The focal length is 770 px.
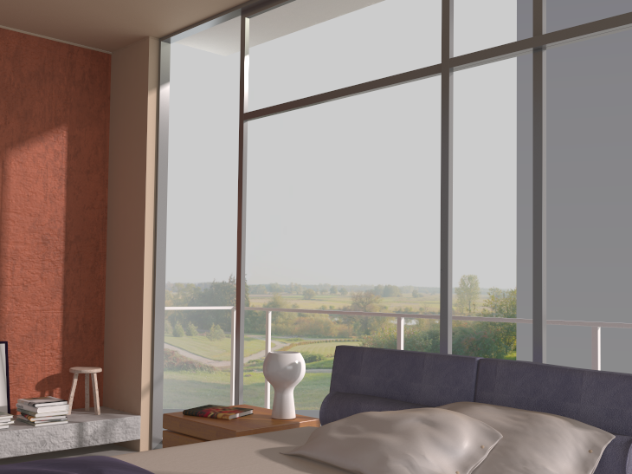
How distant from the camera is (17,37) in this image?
5.74 m

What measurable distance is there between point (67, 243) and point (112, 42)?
1.62 m

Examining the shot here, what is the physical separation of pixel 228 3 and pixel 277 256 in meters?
17.7

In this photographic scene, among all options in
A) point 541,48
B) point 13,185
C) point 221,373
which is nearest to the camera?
point 541,48

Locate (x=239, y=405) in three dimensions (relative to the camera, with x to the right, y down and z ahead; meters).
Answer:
(-0.44, 0.96, 4.35)

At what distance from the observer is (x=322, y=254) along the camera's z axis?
22.9m

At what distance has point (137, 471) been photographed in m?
2.65

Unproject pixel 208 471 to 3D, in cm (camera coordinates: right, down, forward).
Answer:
(-39, 85, 276)

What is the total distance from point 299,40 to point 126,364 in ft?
61.5

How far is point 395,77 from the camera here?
14.0ft

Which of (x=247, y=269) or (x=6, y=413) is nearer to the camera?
(x=6, y=413)

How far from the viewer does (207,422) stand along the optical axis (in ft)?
12.5

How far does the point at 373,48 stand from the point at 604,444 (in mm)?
21806

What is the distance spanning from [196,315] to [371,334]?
5.24 metres

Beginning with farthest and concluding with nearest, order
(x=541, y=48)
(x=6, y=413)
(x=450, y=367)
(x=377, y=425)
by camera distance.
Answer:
(x=6, y=413)
(x=541, y=48)
(x=450, y=367)
(x=377, y=425)

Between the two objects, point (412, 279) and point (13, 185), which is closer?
point (13, 185)

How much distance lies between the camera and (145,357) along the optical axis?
18.8 feet

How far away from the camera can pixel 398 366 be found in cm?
354

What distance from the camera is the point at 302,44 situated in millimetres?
23272

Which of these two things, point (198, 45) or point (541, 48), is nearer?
point (541, 48)

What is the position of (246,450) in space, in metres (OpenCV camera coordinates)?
(-0.29, 0.88, 3.15)

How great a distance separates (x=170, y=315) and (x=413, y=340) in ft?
23.8

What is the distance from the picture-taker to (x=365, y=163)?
76.1 ft
